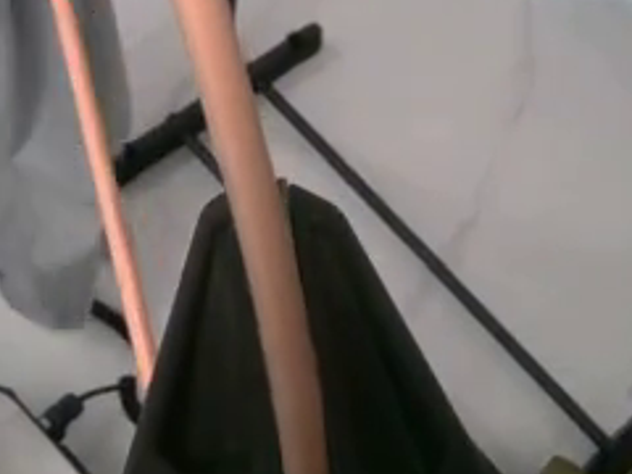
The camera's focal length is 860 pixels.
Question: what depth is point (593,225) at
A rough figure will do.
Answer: The z-distance from the camera to point (593,225) is 1.3 metres.

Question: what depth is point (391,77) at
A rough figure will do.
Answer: The z-distance from the camera to point (391,77) is 1.4 metres.

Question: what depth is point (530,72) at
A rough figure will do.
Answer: The z-distance from the camera to point (530,72) is 1.4 metres.

